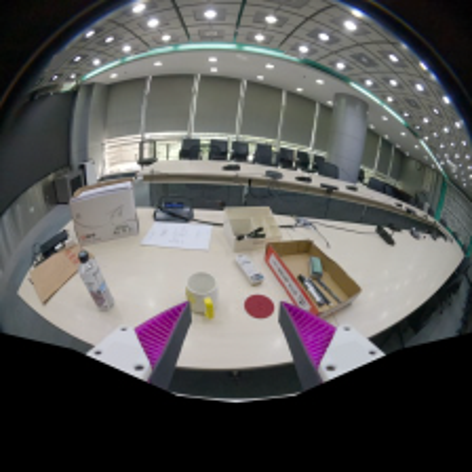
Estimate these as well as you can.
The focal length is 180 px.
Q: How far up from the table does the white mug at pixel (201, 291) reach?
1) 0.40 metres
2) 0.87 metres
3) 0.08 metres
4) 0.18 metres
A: 3
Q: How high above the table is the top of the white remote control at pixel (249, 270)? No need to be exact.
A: 0.03 metres
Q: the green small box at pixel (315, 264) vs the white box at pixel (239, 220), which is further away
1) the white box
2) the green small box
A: 1
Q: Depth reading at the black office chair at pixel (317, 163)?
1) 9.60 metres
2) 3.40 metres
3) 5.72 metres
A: 3
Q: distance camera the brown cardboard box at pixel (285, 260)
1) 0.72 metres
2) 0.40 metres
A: 1
